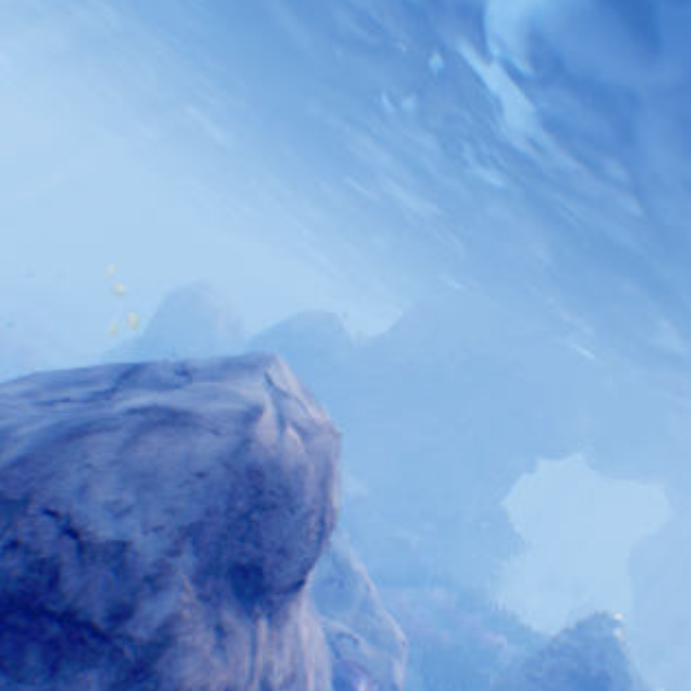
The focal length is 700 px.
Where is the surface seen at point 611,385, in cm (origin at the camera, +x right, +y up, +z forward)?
(1219, -187, 3042)

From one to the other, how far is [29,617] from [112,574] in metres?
0.55

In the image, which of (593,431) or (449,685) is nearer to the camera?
(449,685)

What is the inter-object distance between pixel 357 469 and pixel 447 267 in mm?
9301

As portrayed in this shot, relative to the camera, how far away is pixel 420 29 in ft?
48.2

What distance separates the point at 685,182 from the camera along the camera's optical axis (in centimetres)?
1309

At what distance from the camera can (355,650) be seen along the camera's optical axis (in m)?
11.3

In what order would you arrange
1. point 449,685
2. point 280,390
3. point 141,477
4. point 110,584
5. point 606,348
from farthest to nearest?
1. point 606,348
2. point 449,685
3. point 280,390
4. point 141,477
5. point 110,584

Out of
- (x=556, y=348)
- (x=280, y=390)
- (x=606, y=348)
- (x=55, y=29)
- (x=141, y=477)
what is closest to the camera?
(x=141, y=477)

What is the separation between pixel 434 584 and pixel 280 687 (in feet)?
57.3

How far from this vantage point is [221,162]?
38.9m

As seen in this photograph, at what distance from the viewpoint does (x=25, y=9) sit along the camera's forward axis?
34652 millimetres

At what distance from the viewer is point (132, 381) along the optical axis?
723cm

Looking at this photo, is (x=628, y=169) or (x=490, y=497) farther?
(x=490, y=497)

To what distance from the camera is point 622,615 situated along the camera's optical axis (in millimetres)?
53435

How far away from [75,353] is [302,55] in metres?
28.5

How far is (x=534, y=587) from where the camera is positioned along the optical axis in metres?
58.1

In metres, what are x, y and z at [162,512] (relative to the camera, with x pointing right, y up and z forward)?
(-1.31, -1.28, 5.40)

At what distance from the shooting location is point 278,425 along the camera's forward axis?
6137 millimetres

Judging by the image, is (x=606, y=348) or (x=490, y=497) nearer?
(x=606, y=348)

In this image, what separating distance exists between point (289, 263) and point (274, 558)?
54.2m

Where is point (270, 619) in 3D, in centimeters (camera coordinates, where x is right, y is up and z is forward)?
(-67, -255, 639)

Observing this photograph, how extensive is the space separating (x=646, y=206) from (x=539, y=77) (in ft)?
12.4
